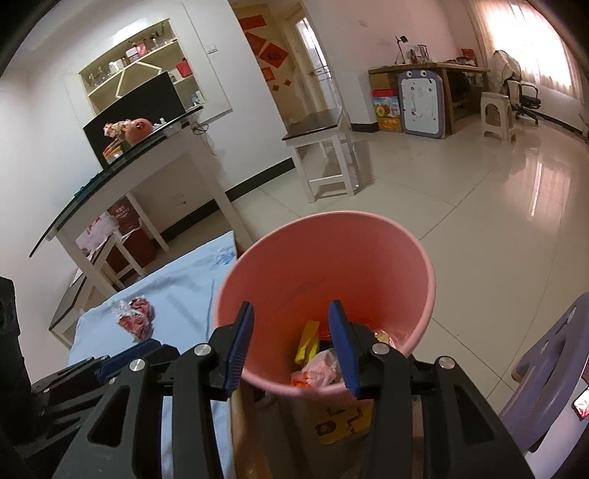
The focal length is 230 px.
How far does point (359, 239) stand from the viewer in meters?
0.272

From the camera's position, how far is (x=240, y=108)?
1589 millimetres

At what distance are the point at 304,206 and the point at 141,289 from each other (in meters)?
1.169

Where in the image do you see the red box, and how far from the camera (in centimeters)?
(125, 217), 140.2 centimeters

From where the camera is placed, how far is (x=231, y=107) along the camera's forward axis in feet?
5.099

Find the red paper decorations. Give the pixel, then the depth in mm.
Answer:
(271, 55), 2267 mm

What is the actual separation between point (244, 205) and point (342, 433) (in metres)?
1.713

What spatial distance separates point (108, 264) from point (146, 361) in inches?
78.75

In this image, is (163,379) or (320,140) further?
(320,140)

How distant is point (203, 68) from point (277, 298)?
1.939m

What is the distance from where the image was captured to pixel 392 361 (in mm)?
72

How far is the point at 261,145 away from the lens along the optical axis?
6.015ft

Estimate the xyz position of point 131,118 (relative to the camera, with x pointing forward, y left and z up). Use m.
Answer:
(1.023, 1.077, 0.874)

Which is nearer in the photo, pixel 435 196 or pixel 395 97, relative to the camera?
pixel 435 196

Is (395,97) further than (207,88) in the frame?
Yes

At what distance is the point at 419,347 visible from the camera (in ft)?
1.797

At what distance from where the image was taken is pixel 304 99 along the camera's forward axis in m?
2.794

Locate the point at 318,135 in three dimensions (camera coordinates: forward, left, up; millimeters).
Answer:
(1087, -133, 609)

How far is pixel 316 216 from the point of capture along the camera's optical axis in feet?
0.918
